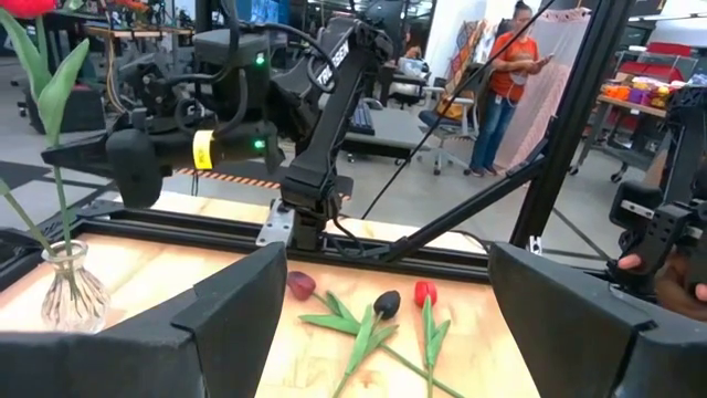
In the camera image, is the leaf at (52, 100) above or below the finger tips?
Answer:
above
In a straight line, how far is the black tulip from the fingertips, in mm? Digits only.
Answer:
408
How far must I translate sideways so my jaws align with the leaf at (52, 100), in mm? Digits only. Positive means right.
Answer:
-280
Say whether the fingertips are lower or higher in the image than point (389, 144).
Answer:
lower
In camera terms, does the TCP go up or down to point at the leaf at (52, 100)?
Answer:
up
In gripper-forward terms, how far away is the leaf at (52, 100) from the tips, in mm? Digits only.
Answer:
228
